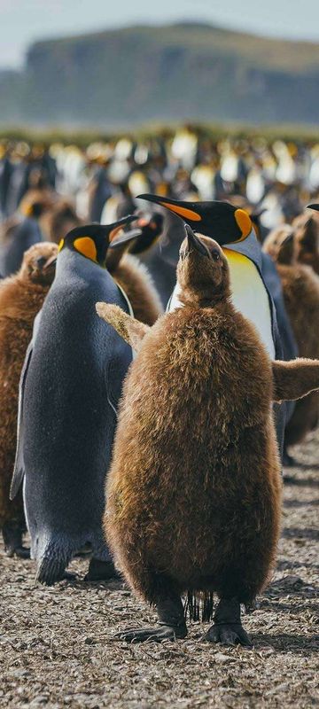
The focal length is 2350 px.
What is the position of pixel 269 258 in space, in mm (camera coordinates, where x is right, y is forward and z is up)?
(640, 13641, 557)

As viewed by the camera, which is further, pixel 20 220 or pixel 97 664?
pixel 20 220

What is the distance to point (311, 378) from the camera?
718 centimetres

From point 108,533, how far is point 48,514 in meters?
1.88

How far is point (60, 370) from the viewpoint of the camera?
30.8 feet

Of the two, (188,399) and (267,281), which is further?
(267,281)

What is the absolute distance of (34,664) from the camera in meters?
6.96

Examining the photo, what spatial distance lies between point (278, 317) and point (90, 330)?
12.4ft

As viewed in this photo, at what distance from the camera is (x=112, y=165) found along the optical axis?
59.2m

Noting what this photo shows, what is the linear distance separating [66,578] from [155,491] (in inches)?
101

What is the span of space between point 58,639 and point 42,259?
3.27 metres

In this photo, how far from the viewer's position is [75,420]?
9328mm

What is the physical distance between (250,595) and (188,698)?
3.42ft

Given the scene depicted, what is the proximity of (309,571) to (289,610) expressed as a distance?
59.7 inches

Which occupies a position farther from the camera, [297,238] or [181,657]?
[297,238]

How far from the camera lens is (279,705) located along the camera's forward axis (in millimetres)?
6121

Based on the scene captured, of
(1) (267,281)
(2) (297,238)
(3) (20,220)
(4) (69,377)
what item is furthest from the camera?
(3) (20,220)

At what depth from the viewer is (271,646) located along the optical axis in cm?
732

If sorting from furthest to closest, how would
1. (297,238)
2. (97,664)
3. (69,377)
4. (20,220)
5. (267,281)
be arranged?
(20,220) → (297,238) → (267,281) → (69,377) → (97,664)

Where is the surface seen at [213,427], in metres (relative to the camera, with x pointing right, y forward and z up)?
(0.16, 7.04, -0.22)

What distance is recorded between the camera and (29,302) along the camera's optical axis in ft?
34.1

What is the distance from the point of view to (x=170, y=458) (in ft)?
23.2

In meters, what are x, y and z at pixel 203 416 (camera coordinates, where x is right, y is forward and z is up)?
(0.13, 7.07, -0.18)
